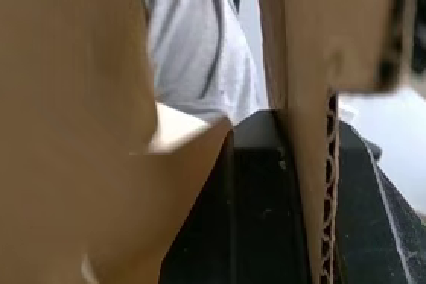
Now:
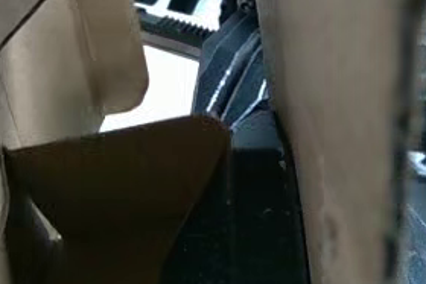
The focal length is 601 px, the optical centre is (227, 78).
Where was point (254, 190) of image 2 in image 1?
on the gripper
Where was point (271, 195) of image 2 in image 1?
on the gripper
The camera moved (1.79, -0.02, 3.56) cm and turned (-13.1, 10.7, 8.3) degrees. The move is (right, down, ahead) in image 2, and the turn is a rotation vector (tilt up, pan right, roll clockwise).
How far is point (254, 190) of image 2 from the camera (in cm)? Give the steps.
Same point in image 1: it moves with the camera, so can't triangulate
Depth ≈ 7.0 cm
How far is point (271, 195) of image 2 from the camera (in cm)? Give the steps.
Same point in image 1: it moves with the camera, so can't triangulate
Depth ≈ 7.0 cm
